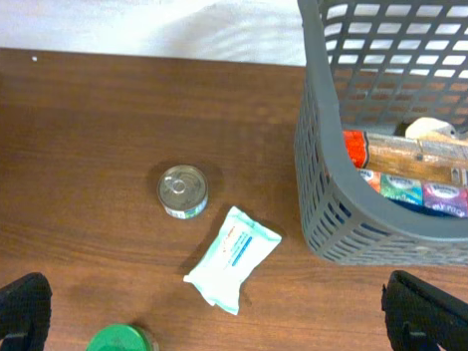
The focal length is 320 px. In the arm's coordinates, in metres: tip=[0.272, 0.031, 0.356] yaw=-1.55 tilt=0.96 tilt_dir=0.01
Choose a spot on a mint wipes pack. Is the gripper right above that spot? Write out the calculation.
Mint wipes pack: pixel (244, 243)
Going straight down, the gripper lands at: (222, 340)
Error right in the picture ~ 0.029 m
Error up in the picture ~ 0.120 m
Picture right, in the arm's axes = (cos(yaw), sin(yaw)) = (cos(-1.55), sin(-1.55)) = (0.021, -1.000)
Picture up, in the arm's axes = (-sin(yaw), cos(yaw)) = (1.000, 0.021)
Move = error right * picture right + error up * picture up = 0.029 * (0.021, -1.000) + 0.120 * (1.000, 0.021) = (0.121, -0.026) m
Goal = tip + move = (0.272, 0.031) + (0.121, -0.026) = (0.393, 0.005) m
Length of the move = sqrt(0.121**2 + (-0.026)**2) = 0.124 m
Lined up (within 0.02 m)? 0.124 >= 0.02, so no
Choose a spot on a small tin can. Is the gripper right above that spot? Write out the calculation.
Small tin can: pixel (182, 186)
Going straight down, the gripper lands at: (222, 340)
Error right in the picture ~ -0.063 m
Error up in the picture ~ 0.204 m
Picture right, in the arm's axes = (cos(yaw), sin(yaw)) = (cos(-1.55), sin(-1.55)) = (0.021, -1.000)
Picture up, in the arm's axes = (-sin(yaw), cos(yaw)) = (1.000, 0.021)
Move = error right * picture right + error up * picture up = -0.063 * (0.021, -1.000) + 0.204 * (1.000, 0.021) = (0.203, 0.067) m
Goal = tip + move = (0.272, 0.031) + (0.203, 0.067) = (0.475, 0.098) m
Length of the move = sqrt(0.203**2 + 0.067**2) = 0.214 m
Lined up (within 0.02 m)? 0.214 >= 0.02, so no
